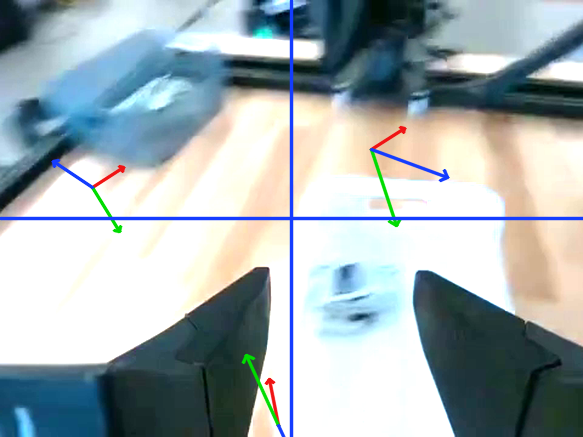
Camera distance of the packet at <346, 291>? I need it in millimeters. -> ~320mm
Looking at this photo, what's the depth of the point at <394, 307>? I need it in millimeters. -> ~306mm
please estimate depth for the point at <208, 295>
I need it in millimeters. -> ~335mm
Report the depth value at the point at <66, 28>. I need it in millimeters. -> ~3256mm
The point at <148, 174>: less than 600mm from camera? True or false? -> True
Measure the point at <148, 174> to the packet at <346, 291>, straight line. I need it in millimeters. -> ~273mm
